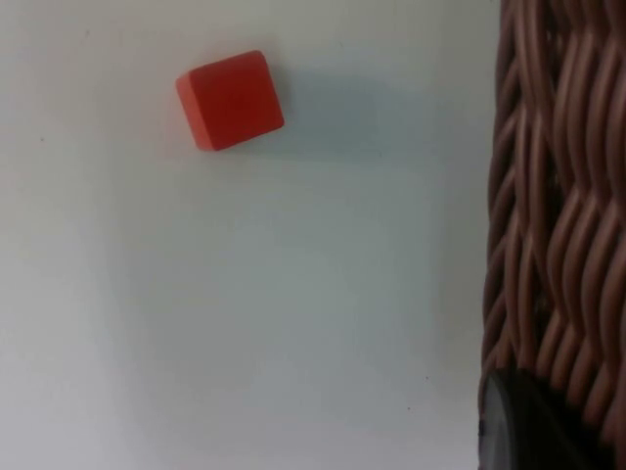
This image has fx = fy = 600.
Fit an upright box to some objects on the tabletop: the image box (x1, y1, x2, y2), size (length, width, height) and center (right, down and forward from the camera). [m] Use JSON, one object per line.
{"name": "red cube", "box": [176, 51, 285, 151], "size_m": [0.032, 0.029, 0.030], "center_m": [-0.034, -0.051, 0.233]}

